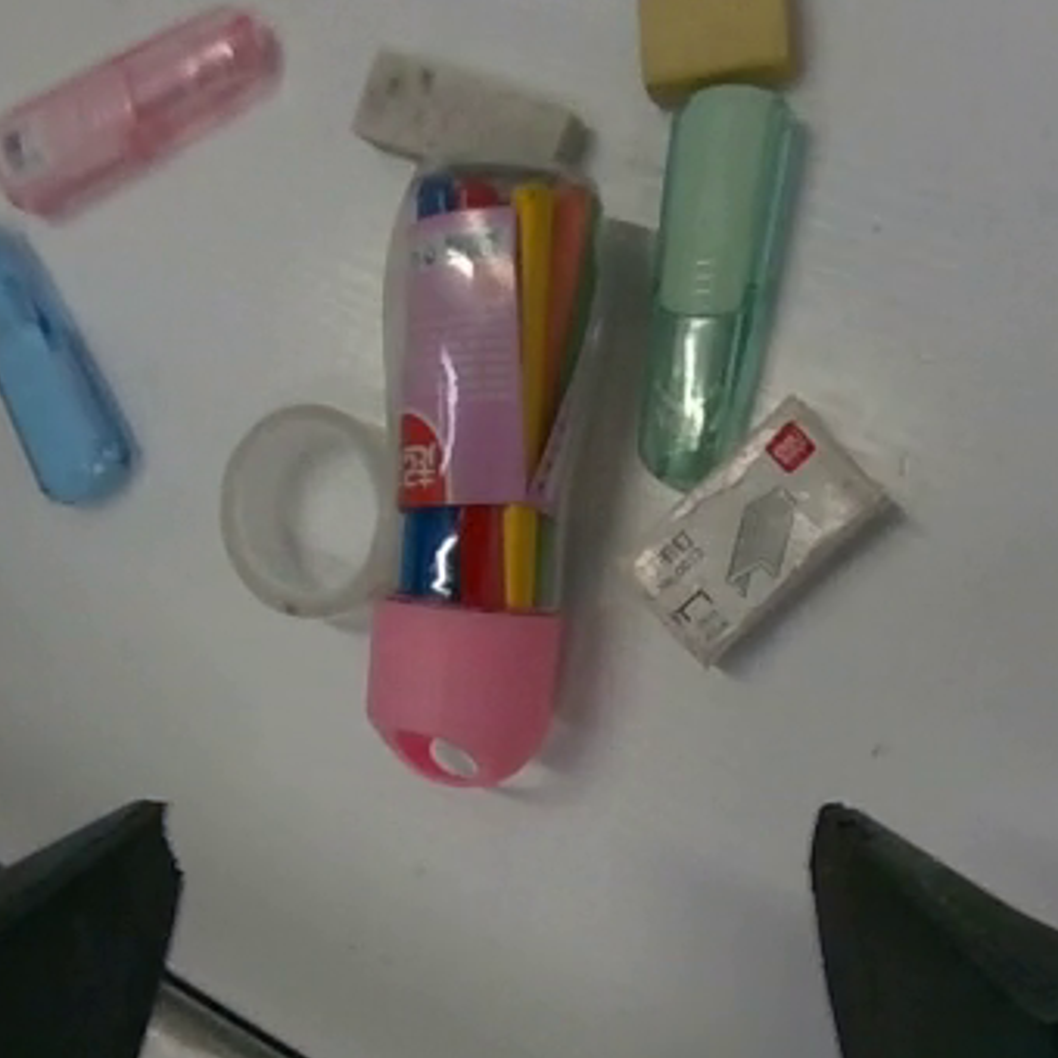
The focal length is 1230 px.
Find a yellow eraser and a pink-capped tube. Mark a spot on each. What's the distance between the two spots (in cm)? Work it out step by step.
Yellow eraser: pixel (720, 26), depth ≈ 26.1 cm
Pink-capped tube: pixel (132, 110), depth ≈ 31.4 cm
Offset across the image ≈ 14.5 cm
Depth offset = 31.4 − 26.1 = 5.3 cm
Distance = √(offset across the image² + depth offset²) = √(14.5² + 5.3²) = 15.4 cm
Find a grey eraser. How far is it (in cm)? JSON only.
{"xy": [424, 110], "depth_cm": 29.0}
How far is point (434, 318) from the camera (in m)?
0.254
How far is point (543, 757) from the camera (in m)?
0.294
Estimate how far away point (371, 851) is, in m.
0.311
